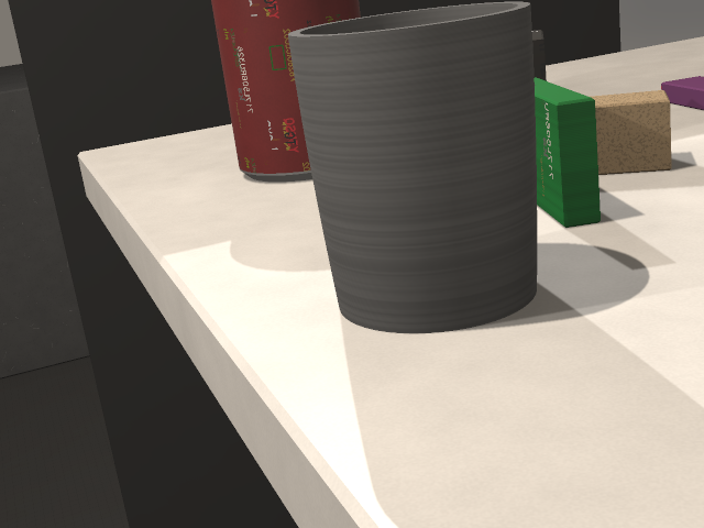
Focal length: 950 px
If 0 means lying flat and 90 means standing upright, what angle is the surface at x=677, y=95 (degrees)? 90
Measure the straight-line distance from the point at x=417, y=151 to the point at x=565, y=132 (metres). 0.09
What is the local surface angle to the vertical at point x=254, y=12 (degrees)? 0
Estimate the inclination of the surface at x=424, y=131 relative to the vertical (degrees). 2
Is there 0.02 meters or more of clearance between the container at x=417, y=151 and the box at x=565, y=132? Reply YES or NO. YES
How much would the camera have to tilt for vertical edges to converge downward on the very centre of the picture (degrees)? 72
